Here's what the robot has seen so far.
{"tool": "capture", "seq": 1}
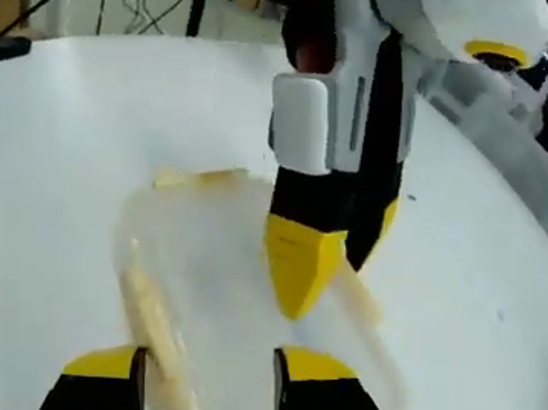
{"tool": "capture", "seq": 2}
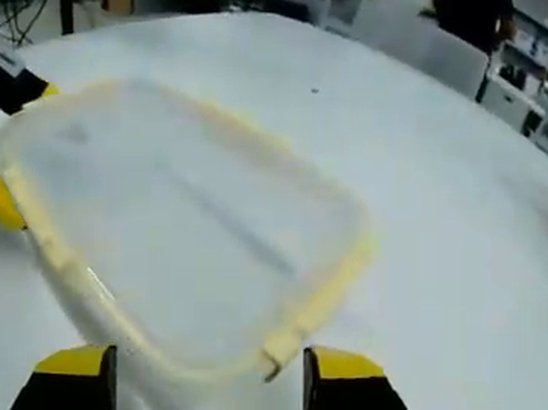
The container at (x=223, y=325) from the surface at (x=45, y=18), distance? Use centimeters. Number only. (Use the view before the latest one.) 247.2
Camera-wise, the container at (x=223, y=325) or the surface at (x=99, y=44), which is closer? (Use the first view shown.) container at (x=223, y=325)
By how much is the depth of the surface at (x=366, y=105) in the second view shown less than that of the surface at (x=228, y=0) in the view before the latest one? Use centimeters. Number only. 403.2
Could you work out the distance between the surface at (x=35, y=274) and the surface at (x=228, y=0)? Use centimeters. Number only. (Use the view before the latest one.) 548.4
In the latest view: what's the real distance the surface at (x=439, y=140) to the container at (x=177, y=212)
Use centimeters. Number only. 38.4
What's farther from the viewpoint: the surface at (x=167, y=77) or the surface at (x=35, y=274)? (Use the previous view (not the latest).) surface at (x=167, y=77)
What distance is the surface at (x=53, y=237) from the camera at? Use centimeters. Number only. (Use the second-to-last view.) 19.4
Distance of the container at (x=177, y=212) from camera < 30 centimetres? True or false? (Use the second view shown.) True
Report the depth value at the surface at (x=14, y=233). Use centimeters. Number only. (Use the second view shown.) 15.4
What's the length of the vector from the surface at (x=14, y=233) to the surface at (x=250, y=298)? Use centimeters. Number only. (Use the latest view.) 15.4
